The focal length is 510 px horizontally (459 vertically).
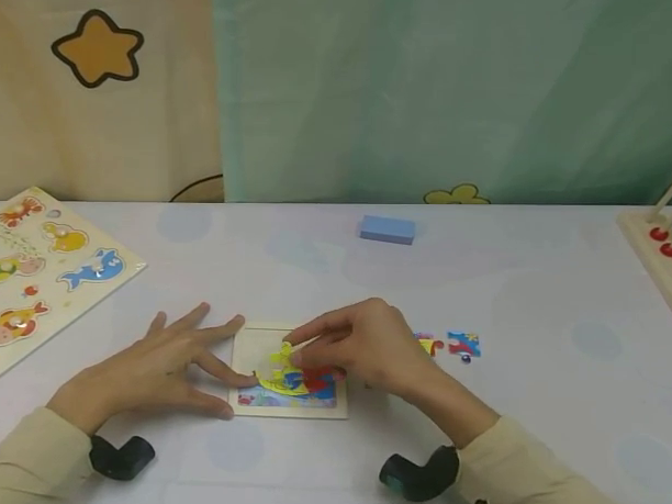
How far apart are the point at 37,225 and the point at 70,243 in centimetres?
5.7

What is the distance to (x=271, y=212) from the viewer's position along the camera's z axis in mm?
650

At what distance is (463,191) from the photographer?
0.688 meters

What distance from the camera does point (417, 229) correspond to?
2.079ft

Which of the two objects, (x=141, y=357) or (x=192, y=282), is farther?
(x=192, y=282)

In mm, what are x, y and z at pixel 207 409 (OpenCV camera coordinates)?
(-112, 154, 433)

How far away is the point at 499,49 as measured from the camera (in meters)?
0.529

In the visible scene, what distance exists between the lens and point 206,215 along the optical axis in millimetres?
629

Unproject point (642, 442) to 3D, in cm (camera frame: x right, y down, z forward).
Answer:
(26.0, 18.3, 48.4)

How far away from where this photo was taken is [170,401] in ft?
1.334

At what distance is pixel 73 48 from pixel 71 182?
218mm

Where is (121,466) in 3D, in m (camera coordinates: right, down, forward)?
(-0.174, 0.195, 0.390)

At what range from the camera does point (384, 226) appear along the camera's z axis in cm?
62.9

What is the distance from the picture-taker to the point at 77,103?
0.528m

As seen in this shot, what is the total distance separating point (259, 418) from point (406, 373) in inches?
6.08

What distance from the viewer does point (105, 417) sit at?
36.8 cm

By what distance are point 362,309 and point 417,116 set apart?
268 mm

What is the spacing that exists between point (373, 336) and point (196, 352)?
0.497 ft

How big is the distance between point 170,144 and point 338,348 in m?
0.342
